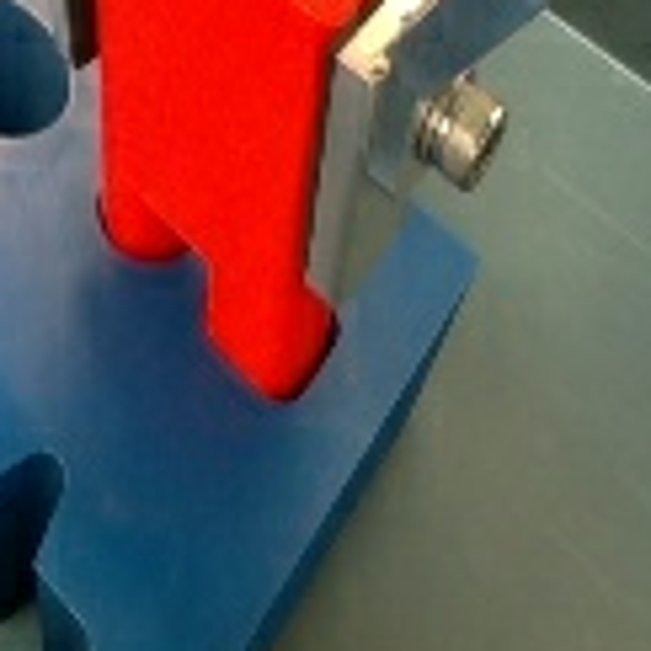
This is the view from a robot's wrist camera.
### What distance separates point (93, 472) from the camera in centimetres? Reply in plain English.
Around 14.1 centimetres.

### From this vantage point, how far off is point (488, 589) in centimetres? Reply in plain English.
It's 21.3 centimetres away.

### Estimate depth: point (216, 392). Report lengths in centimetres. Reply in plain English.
15.5 centimetres or so.

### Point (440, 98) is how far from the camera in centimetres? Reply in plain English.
Its depth is about 11.6 centimetres.

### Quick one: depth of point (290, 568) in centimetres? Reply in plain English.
About 14.6 centimetres.

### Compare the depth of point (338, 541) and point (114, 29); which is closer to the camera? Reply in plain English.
Going with point (114, 29).

